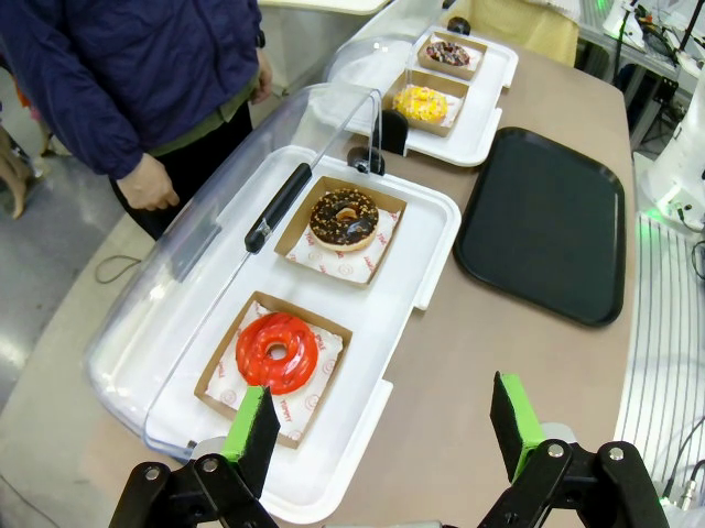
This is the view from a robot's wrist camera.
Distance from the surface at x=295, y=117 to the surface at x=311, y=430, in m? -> 0.341
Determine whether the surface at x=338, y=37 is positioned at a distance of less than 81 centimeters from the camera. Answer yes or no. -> No.
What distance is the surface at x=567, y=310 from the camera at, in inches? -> 19.1
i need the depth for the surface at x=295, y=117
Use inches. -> 16.1
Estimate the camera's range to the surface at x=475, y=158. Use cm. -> 59.3
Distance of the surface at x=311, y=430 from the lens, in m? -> 0.407
